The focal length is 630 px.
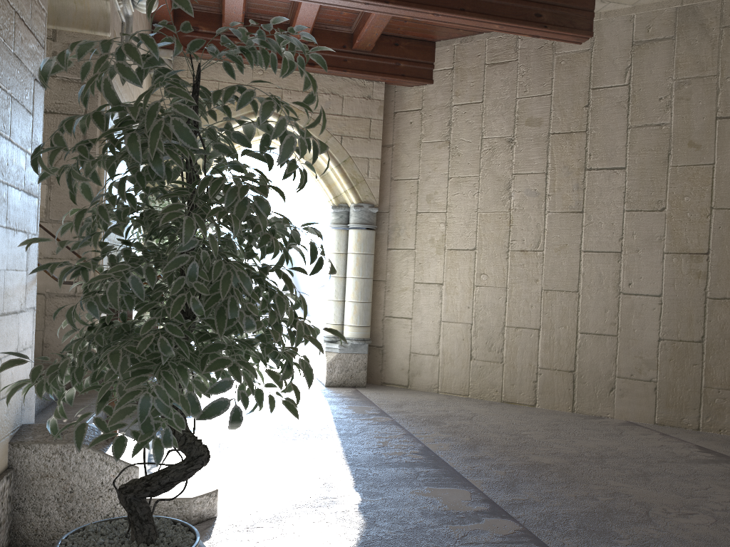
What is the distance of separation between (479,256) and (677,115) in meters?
1.93

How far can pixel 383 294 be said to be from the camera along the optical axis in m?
6.29

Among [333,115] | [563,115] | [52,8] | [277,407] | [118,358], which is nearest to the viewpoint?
[118,358]

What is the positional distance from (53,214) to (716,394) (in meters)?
4.72

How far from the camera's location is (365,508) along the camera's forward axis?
2.76 metres

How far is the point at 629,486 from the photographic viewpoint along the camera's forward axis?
3.29 metres

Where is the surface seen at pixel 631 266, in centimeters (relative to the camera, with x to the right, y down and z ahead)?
(214, -29, 509)

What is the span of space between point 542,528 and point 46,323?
9.28ft

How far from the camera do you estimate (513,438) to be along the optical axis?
4.26 m

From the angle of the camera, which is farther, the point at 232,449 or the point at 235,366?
the point at 232,449

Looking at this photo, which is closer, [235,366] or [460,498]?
[235,366]

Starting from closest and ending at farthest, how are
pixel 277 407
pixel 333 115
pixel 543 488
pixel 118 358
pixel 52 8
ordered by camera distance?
1. pixel 118 358
2. pixel 543 488
3. pixel 52 8
4. pixel 277 407
5. pixel 333 115

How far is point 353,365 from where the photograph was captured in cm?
605

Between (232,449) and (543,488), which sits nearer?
(543,488)

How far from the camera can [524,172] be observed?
5.55 m

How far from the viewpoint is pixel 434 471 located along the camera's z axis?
3.37 metres

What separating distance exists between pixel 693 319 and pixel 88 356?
15.2 ft

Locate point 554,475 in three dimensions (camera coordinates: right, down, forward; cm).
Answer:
(103, 94, 342)

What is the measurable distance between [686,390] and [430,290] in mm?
2320

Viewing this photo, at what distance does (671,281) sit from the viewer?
4.93 metres

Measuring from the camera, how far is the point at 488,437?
13.9 ft

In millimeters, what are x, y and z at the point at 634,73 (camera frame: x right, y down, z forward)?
(2165, -1846, 5082)

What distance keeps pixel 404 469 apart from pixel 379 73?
12.9 ft
